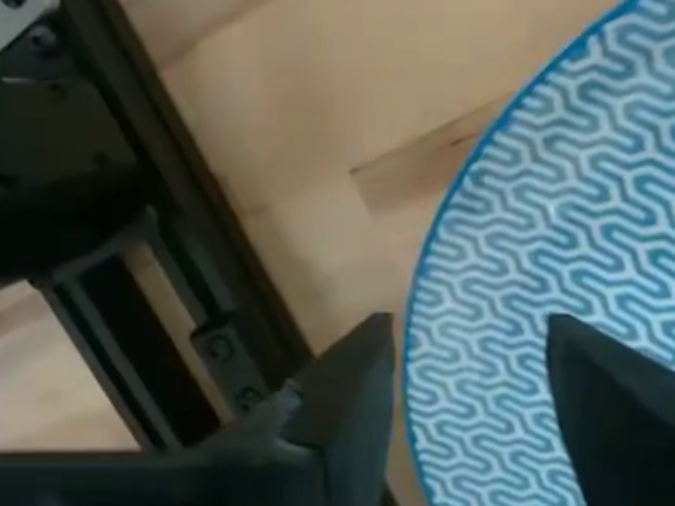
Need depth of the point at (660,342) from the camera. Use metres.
The depth is 0.139 m.
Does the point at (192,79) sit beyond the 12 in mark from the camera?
No.
